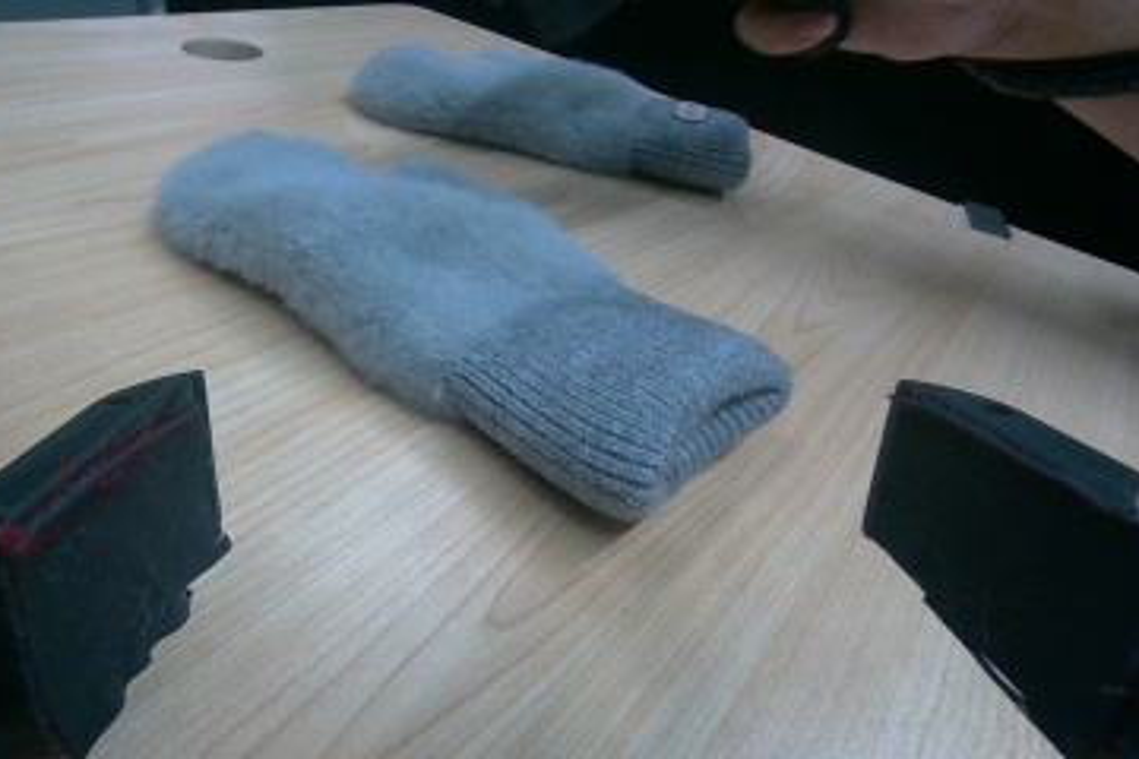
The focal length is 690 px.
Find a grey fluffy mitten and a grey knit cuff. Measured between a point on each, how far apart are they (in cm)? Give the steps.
Grey fluffy mitten: pixel (466, 308), depth ~ 20.2 cm
Grey knit cuff: pixel (615, 387), depth ~ 16.9 cm
Difference across the image ~ 4.3 cm
Depth difference = 20.2 - 16.9 = 3.3 cm
Total distance = sqrt(difference across the image**2 + depth difference**2) = sqrt(4.3**2 + 3.3**2) = 5.4 cm
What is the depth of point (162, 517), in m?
0.076
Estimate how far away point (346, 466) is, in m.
0.178
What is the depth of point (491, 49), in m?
0.558
